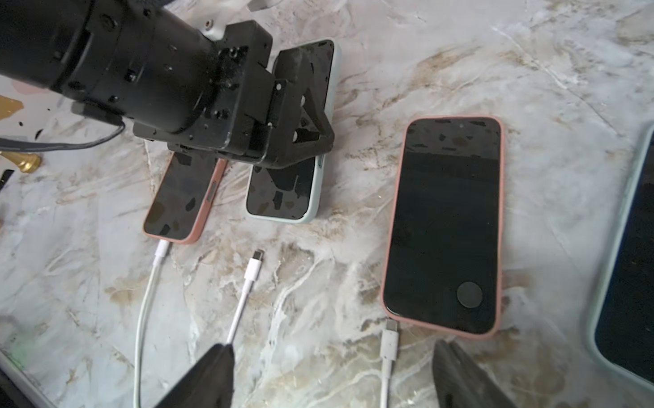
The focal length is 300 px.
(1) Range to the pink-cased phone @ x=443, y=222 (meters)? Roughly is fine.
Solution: It's about 0.21 m away.
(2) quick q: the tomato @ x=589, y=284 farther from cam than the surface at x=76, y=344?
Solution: This photo doesn't show any tomato.
